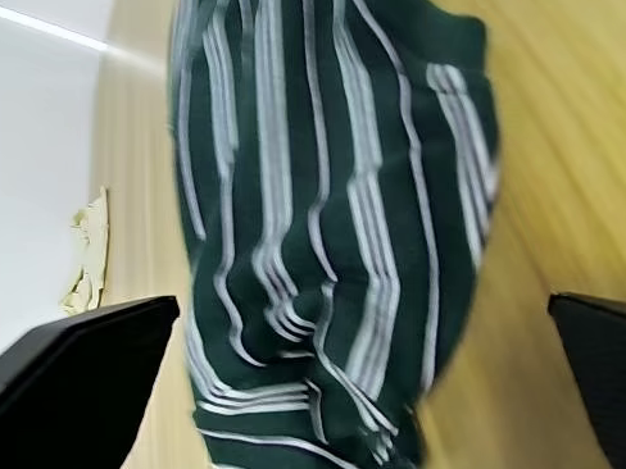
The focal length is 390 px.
I'd like the distance from the camera to the point at 346,232.
(a) 12.6 centimetres (b) 18.6 centimetres (c) 27.5 centimetres (d) 8.6 centimetres
(a) 12.6 centimetres

quick q: the point at 489,438 under 20 centimetres from the cam?
(a) No (b) Yes
(b) Yes

Give me the depth of the point at 330,356.
(a) 12.6 centimetres (b) 27.3 centimetres (c) 2.7 centimetres (d) 5.8 centimetres
(a) 12.6 centimetres

please estimate depth for the point at 282,126
(a) 15.8 centimetres (b) 27.6 centimetres
(a) 15.8 centimetres

